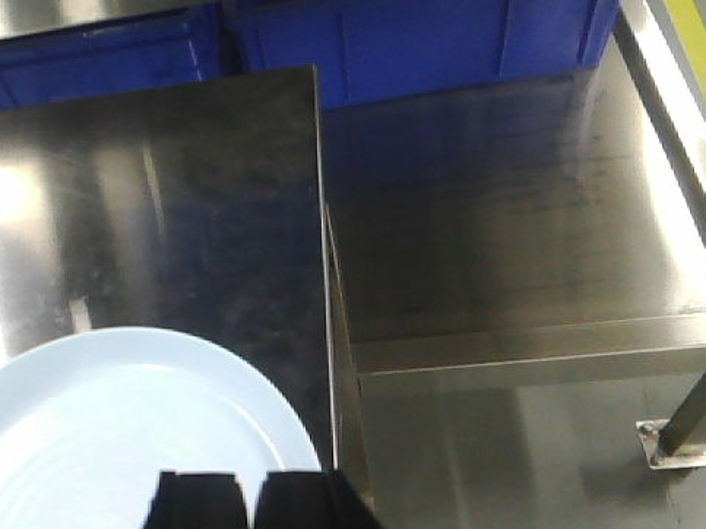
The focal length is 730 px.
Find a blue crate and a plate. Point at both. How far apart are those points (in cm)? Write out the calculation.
Blue crate: at (374, 50), depth ≈ 92.9 cm
Plate: at (5, 525), depth ≈ 30.2 cm
Difference in the image plane ≈ 50.2 cm
Depth difference = 92.9 − 30.2 = 62.7 cm
Total distance = √(difference in the image plane² + depth difference²) = √(50.2² + 62.7²) = 80.3 cm
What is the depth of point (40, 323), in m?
0.356
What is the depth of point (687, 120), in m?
0.865
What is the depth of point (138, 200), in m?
0.391
